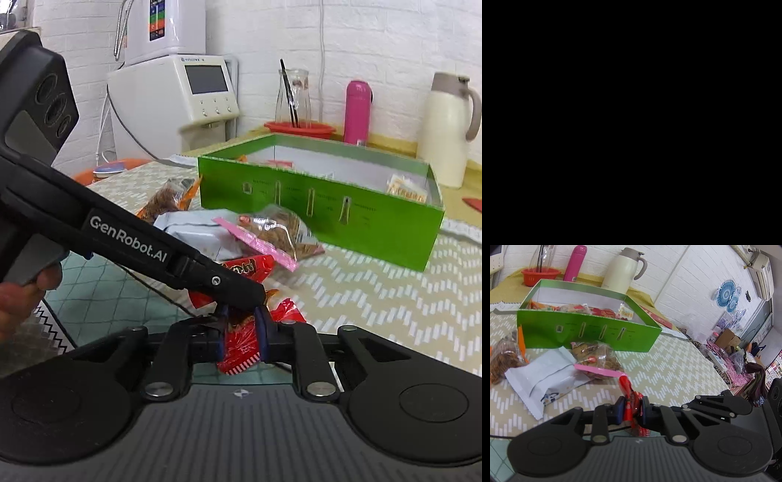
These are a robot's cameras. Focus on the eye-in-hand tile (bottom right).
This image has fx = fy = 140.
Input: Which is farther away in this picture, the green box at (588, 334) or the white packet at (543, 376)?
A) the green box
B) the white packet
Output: A
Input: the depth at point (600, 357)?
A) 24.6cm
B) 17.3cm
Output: B
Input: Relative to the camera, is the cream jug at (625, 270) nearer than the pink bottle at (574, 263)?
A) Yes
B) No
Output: B
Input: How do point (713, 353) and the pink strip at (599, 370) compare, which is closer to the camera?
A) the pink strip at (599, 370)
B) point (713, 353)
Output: A
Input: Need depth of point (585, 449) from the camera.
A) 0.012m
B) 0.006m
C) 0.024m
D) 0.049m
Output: D
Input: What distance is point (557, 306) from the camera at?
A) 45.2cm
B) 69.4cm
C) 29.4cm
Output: C
